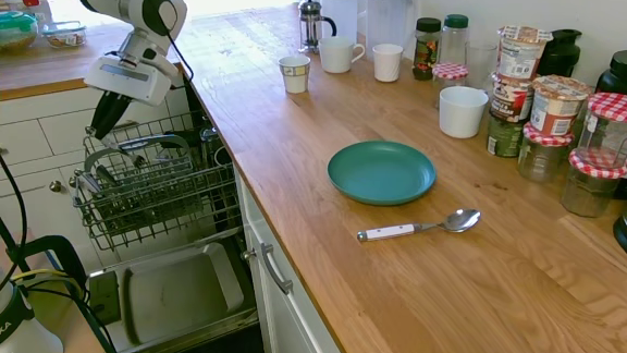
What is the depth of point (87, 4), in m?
0.841
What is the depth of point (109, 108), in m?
0.874
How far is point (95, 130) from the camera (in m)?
0.871
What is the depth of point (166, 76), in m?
0.880
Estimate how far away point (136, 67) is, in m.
0.885
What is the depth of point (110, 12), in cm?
83.7
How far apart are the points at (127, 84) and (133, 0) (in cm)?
16.8
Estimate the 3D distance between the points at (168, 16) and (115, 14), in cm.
9.5
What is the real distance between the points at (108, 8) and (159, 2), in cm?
9.9
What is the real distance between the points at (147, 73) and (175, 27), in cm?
13.2
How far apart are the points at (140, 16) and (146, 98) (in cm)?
15.7
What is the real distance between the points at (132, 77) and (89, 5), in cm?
15.5
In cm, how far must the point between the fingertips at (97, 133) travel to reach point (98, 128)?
1.7
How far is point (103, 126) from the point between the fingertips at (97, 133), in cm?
2.2
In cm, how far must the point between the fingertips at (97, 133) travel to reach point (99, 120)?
2.7
